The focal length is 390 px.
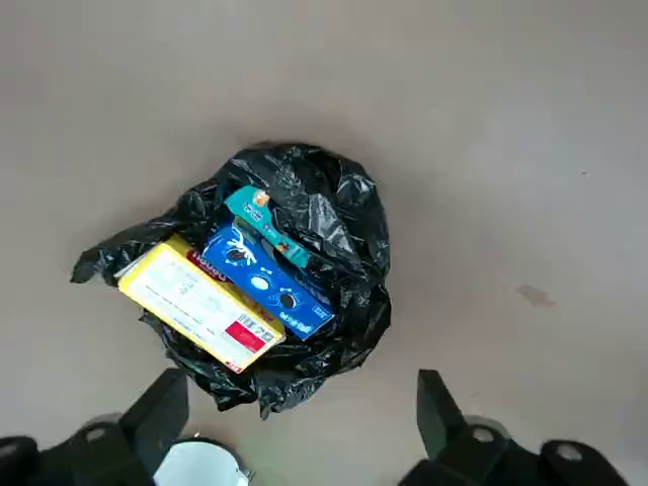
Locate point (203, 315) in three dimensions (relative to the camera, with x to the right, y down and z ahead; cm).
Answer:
(-16.0, 8.7, 51.2)

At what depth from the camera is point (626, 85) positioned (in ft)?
1.583

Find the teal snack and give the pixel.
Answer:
[265,226]

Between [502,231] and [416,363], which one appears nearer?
[502,231]

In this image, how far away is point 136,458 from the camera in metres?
0.082

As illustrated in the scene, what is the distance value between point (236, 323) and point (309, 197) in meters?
0.218

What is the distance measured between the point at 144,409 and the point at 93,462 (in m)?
0.026

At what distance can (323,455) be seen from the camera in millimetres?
697

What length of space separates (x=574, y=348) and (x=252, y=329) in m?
0.538

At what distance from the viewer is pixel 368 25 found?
0.424m

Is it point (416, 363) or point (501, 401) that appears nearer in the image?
point (416, 363)

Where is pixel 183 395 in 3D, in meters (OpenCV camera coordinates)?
(-0.053, 0.055, 0.145)

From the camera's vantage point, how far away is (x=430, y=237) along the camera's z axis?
0.539 m

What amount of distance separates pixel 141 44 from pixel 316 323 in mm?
373

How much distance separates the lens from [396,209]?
1.692 feet

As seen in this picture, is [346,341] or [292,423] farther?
[292,423]

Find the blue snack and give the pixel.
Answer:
[265, 280]

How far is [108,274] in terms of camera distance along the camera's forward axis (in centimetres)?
49.4

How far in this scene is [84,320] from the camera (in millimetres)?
535
